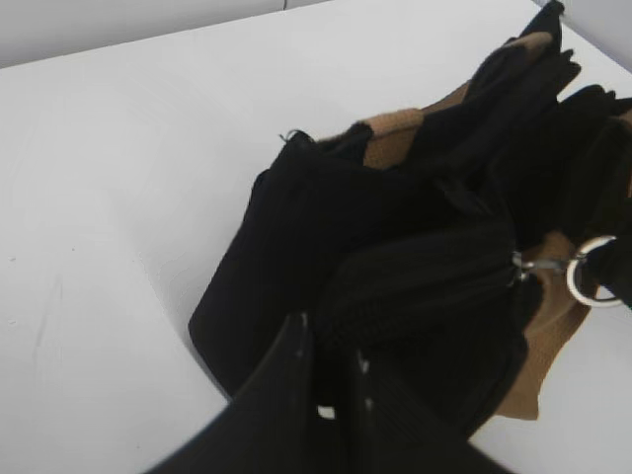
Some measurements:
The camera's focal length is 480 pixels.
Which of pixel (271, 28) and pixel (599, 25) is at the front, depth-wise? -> Pixel (271, 28).
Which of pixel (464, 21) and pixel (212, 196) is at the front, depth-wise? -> Pixel (212, 196).
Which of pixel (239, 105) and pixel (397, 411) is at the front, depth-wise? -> Pixel (397, 411).
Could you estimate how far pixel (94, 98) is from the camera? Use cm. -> 39.0 centimeters.
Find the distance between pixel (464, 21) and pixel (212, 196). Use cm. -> 42.7 centimeters.
